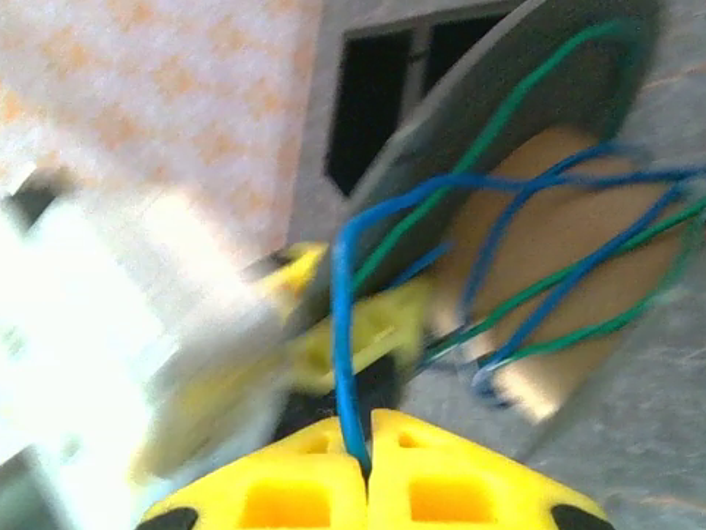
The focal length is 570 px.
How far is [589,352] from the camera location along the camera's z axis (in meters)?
0.164

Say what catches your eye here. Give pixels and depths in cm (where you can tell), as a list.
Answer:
- spool [555, 217]: 17.0 cm
- blue cable [343, 321]

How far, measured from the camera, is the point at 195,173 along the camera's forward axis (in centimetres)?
76.5

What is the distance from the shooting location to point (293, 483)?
0.242 ft

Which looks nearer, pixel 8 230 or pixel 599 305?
pixel 8 230

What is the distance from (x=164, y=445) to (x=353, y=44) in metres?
0.497

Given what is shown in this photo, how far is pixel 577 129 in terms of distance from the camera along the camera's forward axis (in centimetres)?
19.1

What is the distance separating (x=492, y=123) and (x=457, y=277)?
51mm

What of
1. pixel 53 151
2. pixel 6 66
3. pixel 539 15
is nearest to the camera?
pixel 539 15

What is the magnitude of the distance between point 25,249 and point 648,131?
1.267ft

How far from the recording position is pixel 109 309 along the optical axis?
0.256 ft

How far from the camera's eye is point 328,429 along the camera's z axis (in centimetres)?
8.6

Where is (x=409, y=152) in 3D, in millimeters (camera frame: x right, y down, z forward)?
(14, -27, 137)

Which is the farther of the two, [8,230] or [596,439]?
[596,439]

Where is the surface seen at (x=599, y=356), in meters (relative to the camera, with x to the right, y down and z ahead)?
(0.071, 0.026, 0.163)

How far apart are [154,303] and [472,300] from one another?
0.119m

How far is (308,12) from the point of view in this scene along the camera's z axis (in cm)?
79.8

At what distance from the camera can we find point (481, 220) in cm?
17.6
